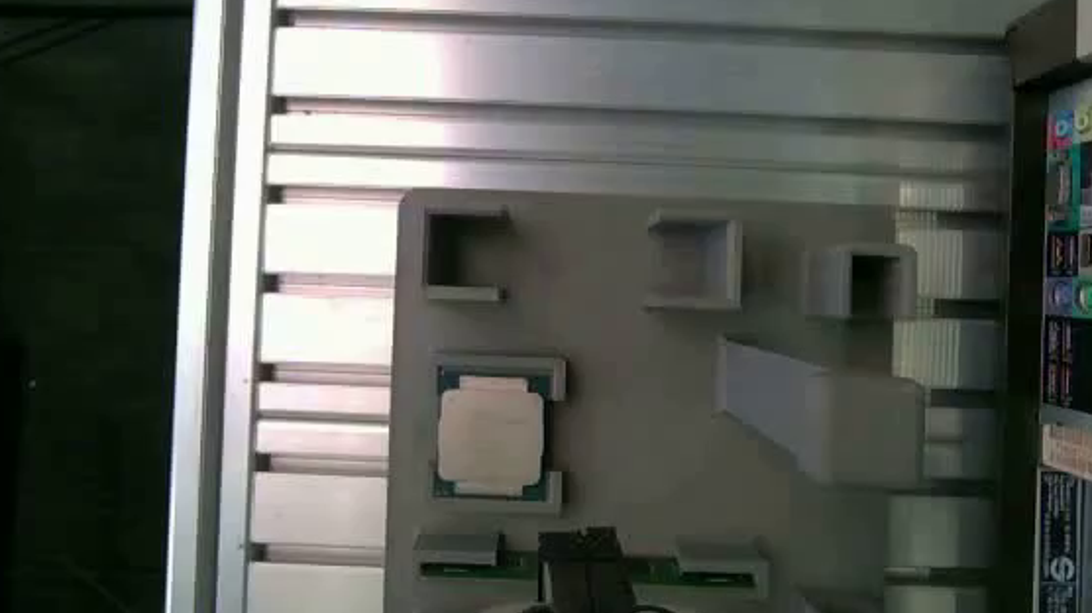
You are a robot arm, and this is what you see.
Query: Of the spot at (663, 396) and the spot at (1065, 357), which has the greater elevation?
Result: The spot at (1065, 357)
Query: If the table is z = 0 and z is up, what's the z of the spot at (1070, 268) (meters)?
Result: 0.029 meters
